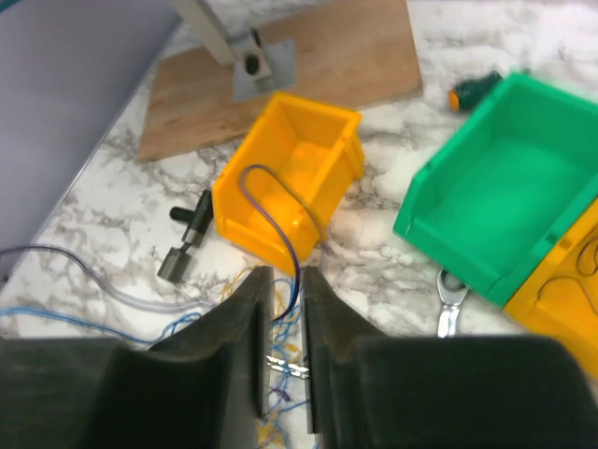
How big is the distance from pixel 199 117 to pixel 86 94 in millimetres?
263

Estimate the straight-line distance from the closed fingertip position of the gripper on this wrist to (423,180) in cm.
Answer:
21.8

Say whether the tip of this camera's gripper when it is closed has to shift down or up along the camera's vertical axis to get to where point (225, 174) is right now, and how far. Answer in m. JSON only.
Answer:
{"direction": "up", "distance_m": 0.078}

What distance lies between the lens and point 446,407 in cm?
3.0

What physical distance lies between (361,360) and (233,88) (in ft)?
1.93

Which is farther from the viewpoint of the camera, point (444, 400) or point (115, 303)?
point (115, 303)

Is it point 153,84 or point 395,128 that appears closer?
point 395,128

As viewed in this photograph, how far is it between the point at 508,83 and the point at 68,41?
26.56 inches

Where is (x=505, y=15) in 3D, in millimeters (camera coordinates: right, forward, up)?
(259, 459, 267)

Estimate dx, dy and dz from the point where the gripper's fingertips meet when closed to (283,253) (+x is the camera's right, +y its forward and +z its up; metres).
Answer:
(-0.013, 0.235, -0.008)

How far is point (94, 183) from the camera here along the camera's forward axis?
0.62m

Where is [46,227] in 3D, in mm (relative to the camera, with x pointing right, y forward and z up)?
(-433, 616, -2)

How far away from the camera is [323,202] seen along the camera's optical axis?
39.6cm

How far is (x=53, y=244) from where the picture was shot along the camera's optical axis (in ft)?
1.94

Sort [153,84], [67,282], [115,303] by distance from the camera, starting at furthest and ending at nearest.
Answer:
[153,84] → [67,282] → [115,303]

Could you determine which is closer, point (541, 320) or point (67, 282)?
point (541, 320)

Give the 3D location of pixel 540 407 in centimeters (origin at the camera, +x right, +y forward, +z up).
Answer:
(2.0, 3.0, -1.5)

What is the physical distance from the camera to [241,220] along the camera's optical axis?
18.04 inches

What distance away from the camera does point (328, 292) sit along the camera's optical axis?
0.11 meters

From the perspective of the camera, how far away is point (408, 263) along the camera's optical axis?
38.1 centimetres

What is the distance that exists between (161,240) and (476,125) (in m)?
0.41

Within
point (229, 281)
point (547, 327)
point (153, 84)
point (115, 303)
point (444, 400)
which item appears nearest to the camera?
point (444, 400)

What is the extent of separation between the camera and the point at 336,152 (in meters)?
0.37

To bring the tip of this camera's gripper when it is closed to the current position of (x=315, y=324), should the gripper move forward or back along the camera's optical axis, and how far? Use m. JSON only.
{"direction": "back", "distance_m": 0.062}

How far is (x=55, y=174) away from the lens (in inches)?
25.96

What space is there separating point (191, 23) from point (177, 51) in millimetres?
249

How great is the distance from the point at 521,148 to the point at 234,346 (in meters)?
0.41
